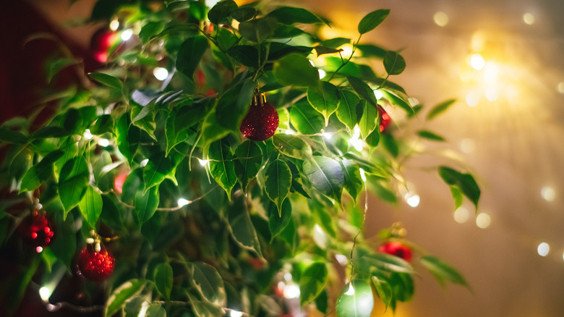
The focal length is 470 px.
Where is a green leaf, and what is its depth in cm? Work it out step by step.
Location: (222, 165)
Opposite edges: (217, 141), (230, 199)
Size in pixels = sqrt((230 - 217)^2 + (199 - 141)^2) = 59 px
True size ≈ 4.9 cm
Distance from the camera = focal length * true size / size in pixels = 470 * 4.9 / 59 = 39.0 cm
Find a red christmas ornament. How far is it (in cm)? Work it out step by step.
Location: (259, 120)
Opposite edges: (254, 140), (263, 94)
Size in pixels = sqrt((263 - 254)^2 + (140 - 94)^2) = 47 px
True size ≈ 3.8 cm
Distance from the camera = focal length * true size / size in pixels = 470 * 3.8 / 47 = 38.0 cm
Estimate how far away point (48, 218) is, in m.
0.499
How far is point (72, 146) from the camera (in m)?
0.431
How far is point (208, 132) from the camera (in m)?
0.332
